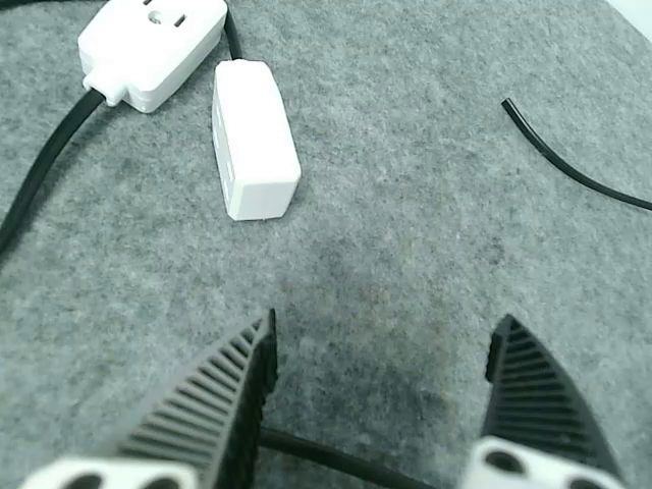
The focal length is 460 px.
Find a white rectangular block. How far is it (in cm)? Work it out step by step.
Location: (253, 143)
Endpoints: (238, 59), (269, 218)
Size in the image = √((269 - 238)² + (218 - 59)²) = 162 px
Physical size ≈ 5.5 cm
Distance = focal length × physical size / size in the image = 460 × 5.5 / 162 = 15.6 cm
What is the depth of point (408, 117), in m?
0.220
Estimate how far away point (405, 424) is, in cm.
16.9
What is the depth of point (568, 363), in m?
0.211
